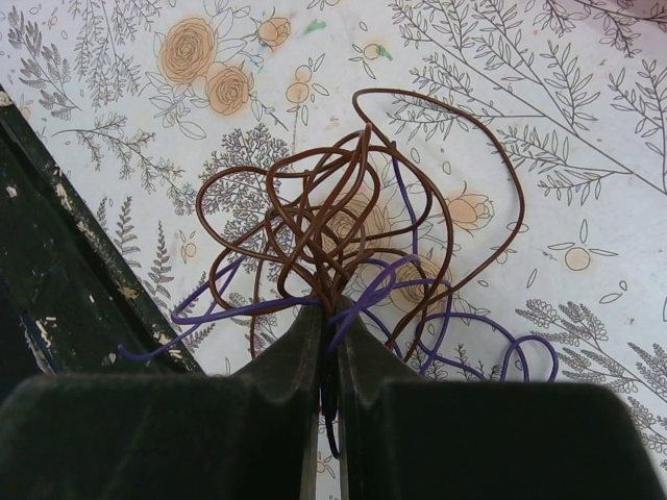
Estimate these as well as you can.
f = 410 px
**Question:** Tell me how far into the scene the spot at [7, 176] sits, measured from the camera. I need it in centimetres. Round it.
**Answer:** approx. 29cm

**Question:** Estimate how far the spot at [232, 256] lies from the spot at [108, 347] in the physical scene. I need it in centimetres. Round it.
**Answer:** approx. 10cm

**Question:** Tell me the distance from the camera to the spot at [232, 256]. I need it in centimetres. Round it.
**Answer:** approx. 22cm

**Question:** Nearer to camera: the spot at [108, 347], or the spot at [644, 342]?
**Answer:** the spot at [644, 342]

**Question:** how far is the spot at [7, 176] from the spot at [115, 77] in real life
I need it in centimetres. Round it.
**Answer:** approx. 12cm

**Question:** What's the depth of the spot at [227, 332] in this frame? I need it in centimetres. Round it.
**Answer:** approx. 21cm

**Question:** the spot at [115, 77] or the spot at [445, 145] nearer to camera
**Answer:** the spot at [445, 145]

